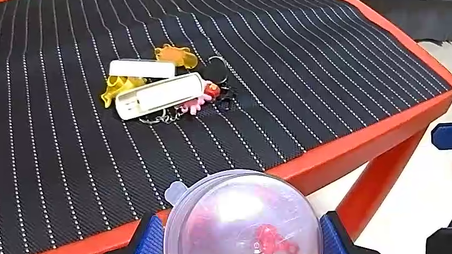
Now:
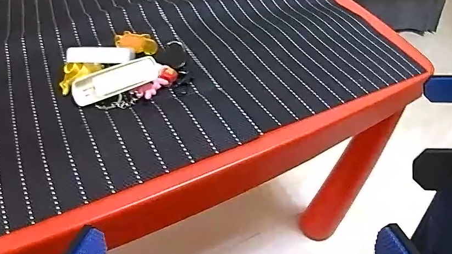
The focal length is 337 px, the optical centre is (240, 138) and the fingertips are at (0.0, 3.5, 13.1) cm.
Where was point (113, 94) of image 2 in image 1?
[158, 109]
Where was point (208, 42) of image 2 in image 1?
[247, 57]
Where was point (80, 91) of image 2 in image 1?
[123, 104]
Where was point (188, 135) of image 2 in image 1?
[235, 152]
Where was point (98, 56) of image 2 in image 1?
[142, 70]
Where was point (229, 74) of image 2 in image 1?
[270, 90]
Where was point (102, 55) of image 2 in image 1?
[145, 69]
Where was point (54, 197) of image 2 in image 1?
[103, 213]
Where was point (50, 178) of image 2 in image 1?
[97, 193]
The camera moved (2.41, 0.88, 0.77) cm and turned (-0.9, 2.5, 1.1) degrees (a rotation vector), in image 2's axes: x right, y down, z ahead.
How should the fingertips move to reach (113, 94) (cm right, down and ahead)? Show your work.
Same point in image 1: (158, 109)
Lens distortion: too large to triangulate
Depth ≈ 25.8 cm
Right of the camera ≈ -10.3 cm
Down from the camera ≈ -3.6 cm
From the fingertips = (right, down, depth) − fingertips = (-10.3, -3.6, 25.8) − (0.0, 3.5, 13.1) = (-10.3, -7.1, 12.7) cm
Would closing now pinch that exact spot? no
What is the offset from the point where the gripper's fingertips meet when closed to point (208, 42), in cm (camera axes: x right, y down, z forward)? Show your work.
Same point in image 1: (247, 57)
Lens distortion: small
With the camera's turn undone = (247, 57) rotated by (0.9, -2.5, -1.1) degrees = (231, 51)
Disparity in x = 231 − 208 = 23 px
Pixels from centre = 231 − 240 = -9 px
Depth = (focal length × move right − pixels from centre × move ahead) / disparity = (337 × 2.41 − (-9) × 0.77) / 23 = (812.17 − (-6.93)) / 23 = 819.1 / 23 = 35.6 cm
Right of the camera ≈ -3.5 cm
Down from the camera ≈ -10.4 cm
From the fingertips = (right, down, depth) − fingertips = (-3.5, -10.4, 35.6) − (0.0, 3.5, 13.1) = (-3.5, -13.9, 22.5) cm
Would closing now pinch that exact spot? no
